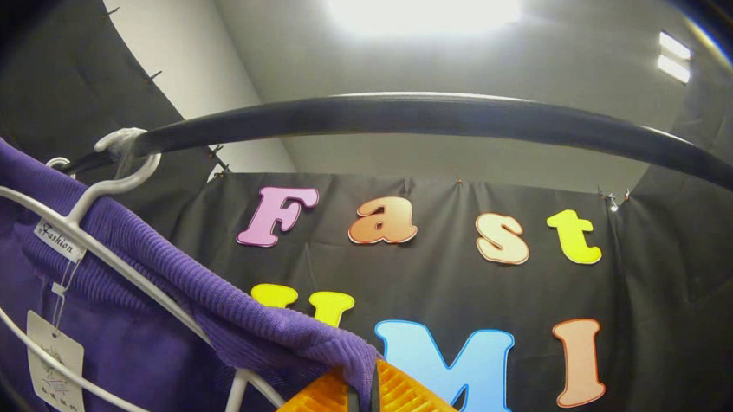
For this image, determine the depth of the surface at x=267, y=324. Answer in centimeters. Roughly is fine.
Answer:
The depth is 11cm.
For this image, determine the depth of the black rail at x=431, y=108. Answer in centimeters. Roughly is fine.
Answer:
The depth is 9cm.
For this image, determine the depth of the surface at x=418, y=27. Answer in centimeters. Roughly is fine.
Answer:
The depth is 148cm.
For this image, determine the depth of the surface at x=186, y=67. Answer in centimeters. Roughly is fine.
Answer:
The depth is 144cm.
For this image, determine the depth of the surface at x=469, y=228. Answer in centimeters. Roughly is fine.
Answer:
The depth is 86cm.
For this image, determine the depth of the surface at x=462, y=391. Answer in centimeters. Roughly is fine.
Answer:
The depth is 43cm.
